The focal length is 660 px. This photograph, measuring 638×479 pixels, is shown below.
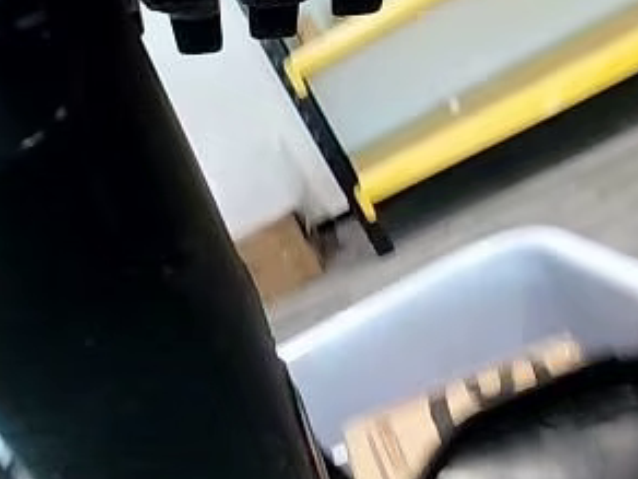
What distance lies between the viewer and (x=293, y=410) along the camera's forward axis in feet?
0.266

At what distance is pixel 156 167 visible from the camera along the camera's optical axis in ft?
0.186

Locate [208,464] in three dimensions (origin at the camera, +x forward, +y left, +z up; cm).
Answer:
(7.1, 1.2, -2.4)

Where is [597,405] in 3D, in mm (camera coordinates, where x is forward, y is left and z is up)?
(289, -108, -65)

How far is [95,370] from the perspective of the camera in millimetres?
60

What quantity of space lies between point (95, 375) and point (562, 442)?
254 millimetres

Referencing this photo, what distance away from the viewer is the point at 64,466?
0.067 meters

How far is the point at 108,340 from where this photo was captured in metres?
0.059

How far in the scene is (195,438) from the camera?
2.69 inches

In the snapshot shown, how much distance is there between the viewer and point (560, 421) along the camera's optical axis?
288 mm

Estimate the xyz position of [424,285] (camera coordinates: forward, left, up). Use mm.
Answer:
(426, -63, -27)

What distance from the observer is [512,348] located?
41.5 centimetres

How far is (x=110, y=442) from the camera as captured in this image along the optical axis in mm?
65
